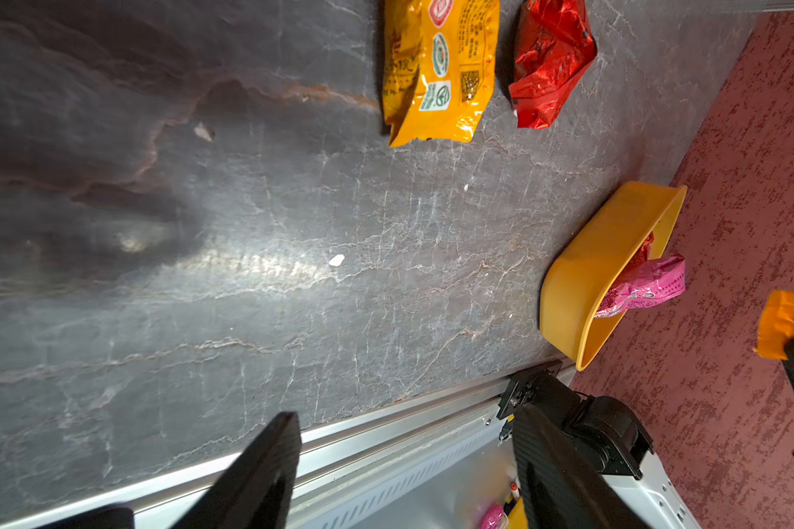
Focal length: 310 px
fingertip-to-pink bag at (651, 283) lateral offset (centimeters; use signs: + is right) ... +25.5
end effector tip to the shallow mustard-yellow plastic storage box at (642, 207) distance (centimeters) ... 40.5
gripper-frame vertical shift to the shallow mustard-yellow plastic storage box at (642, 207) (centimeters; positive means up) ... -4.1
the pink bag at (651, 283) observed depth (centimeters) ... 32.7
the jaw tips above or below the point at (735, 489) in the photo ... above
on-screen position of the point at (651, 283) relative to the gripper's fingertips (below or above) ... above
